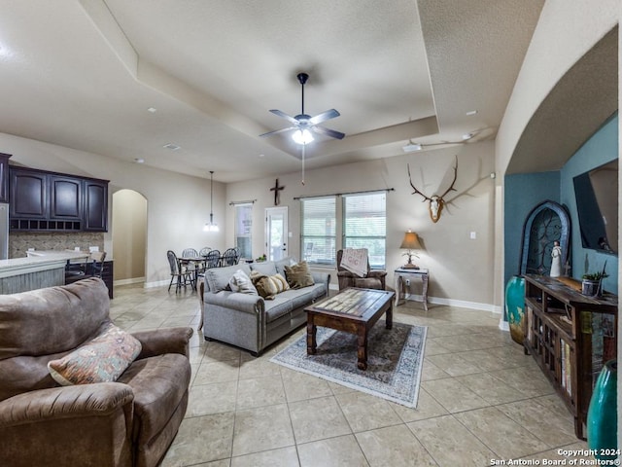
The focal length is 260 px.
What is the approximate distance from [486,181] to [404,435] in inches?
169

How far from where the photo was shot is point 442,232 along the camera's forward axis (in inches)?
191

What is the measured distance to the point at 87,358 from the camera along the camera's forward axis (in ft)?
4.82

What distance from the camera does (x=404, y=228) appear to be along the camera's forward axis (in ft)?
17.2

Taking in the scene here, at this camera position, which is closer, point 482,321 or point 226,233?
point 482,321

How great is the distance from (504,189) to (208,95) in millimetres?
4310

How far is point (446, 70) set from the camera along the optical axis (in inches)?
98.1

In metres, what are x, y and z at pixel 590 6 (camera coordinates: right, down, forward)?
(1.30, -1.06, 1.20)

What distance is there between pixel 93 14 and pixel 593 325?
445 cm

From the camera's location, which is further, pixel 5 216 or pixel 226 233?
pixel 226 233

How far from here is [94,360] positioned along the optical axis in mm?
1487

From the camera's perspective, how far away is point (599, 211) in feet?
7.24

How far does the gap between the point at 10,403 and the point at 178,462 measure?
36.1 inches

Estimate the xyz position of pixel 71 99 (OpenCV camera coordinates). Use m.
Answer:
(-2.99, -1.67, 3.21)

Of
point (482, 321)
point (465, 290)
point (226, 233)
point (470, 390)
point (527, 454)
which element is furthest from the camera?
point (226, 233)

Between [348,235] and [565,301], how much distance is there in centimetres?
421

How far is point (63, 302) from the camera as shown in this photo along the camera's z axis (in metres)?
1.61

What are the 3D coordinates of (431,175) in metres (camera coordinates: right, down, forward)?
(2.31, -1.11, 4.93)

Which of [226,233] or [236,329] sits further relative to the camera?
[226,233]

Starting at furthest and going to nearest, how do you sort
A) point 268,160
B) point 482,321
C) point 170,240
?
point 170,240, point 268,160, point 482,321

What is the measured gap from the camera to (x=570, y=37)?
142cm

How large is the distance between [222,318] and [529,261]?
400 centimetres

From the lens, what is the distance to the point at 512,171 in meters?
3.43
